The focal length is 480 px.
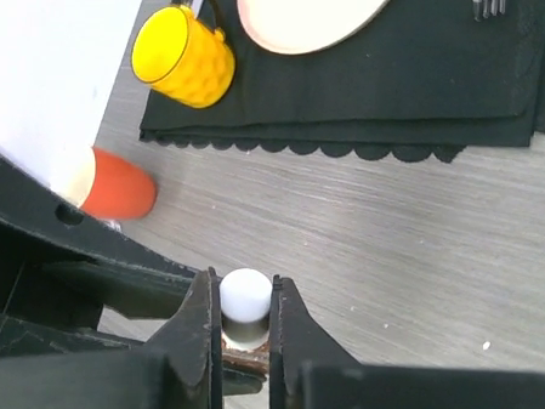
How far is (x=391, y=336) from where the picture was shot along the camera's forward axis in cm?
40.0

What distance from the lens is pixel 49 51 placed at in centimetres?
67.7

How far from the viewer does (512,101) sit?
0.377 meters

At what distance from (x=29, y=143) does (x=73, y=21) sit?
189 mm

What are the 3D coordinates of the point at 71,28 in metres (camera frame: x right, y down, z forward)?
(-0.292, -0.255, 0.692)

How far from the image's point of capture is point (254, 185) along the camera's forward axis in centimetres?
51.6

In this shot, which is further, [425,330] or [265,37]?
[265,37]

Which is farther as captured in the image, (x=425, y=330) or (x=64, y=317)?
(x=425, y=330)

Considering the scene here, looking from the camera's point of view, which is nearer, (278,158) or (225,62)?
(278,158)

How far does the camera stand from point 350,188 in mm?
452

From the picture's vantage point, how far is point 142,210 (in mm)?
589

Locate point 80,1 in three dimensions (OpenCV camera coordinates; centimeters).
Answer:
(-27.8, -29.3, 69.2)

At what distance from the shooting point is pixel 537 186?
0.365m

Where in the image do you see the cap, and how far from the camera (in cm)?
(244, 293), 12.5 cm

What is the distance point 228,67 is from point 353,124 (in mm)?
173

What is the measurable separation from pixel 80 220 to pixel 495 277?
32.0 centimetres

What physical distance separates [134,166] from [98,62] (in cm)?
25.6

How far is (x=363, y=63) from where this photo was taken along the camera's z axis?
46.3cm
